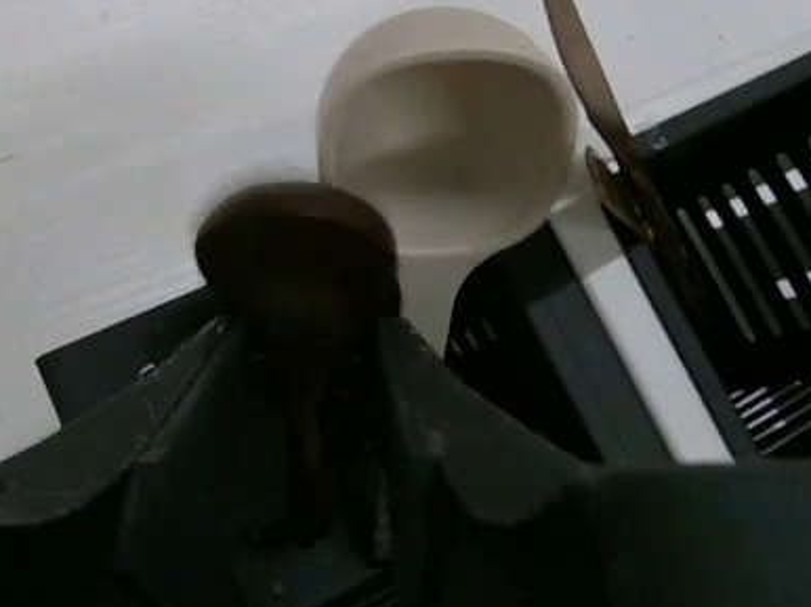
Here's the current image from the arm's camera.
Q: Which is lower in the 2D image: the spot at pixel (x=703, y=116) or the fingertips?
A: the fingertips
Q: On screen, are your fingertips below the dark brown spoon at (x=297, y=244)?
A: yes
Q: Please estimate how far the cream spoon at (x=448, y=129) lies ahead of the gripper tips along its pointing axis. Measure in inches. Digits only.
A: 0.9
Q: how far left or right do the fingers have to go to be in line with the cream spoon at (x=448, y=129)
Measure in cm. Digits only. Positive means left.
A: -2.5
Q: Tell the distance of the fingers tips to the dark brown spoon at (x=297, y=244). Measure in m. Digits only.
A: 0.024
